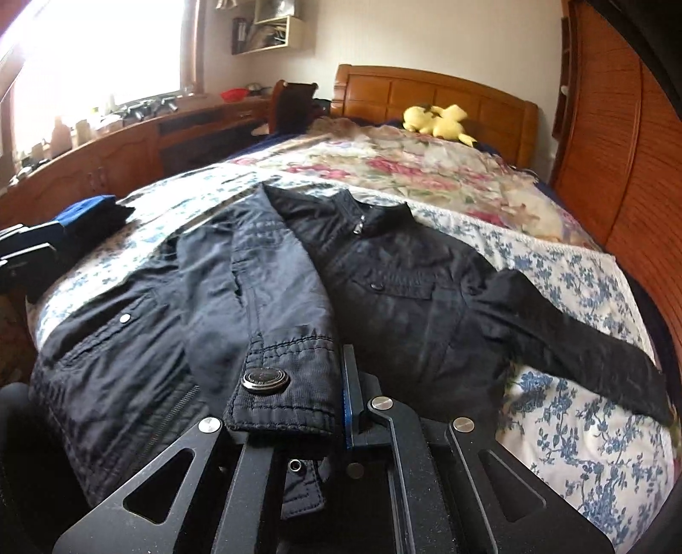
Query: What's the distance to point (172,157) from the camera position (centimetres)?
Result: It's roughly 110.1 centimetres from the lens.
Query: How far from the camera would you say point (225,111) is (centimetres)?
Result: 130.1 centimetres.
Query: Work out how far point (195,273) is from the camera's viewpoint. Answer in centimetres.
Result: I'd estimate 32.5 centimetres.
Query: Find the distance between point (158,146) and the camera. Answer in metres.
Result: Approximately 0.971 metres.
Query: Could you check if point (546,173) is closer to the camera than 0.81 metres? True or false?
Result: False.
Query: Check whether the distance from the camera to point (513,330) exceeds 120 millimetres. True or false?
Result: True.
